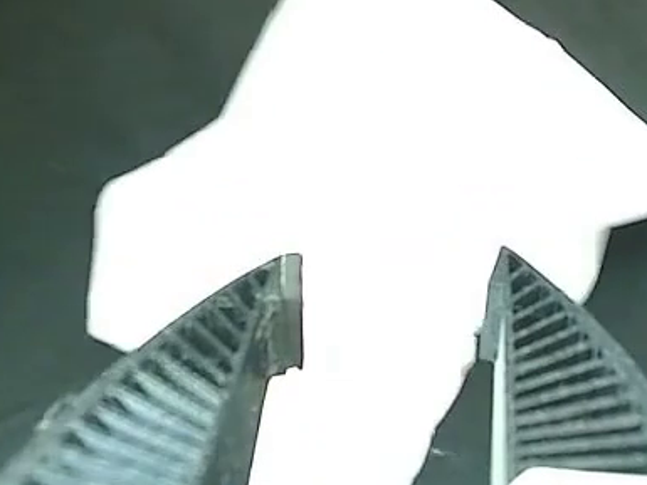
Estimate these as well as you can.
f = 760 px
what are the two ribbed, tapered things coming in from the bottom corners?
the gripper's fingers
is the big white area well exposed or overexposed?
Overexposed
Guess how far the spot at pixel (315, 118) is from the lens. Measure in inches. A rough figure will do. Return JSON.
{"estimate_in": 13}
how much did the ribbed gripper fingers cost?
Can't tell, a photo doesn't show what they cost.
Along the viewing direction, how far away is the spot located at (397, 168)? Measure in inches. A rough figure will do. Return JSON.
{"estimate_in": 13}
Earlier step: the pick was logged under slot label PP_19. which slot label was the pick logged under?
PP_19
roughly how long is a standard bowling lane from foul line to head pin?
It's about 18.3 m, or 60 feet.
